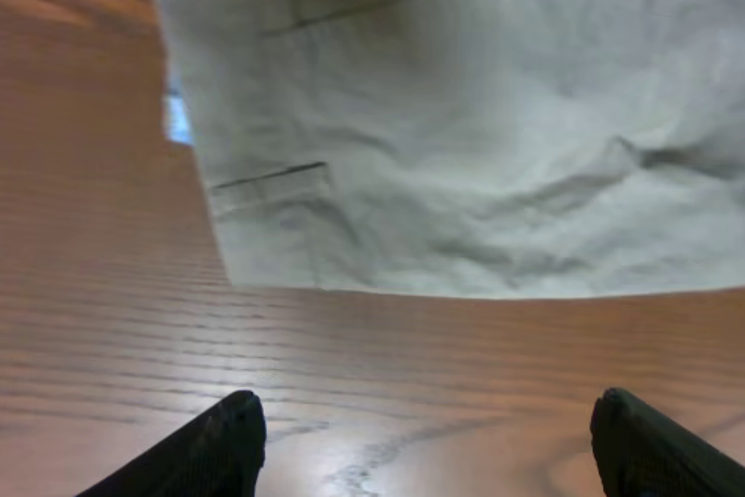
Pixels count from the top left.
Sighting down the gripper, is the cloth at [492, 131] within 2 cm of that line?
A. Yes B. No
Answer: B. No
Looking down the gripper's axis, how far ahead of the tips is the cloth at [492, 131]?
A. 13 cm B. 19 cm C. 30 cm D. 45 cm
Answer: B. 19 cm
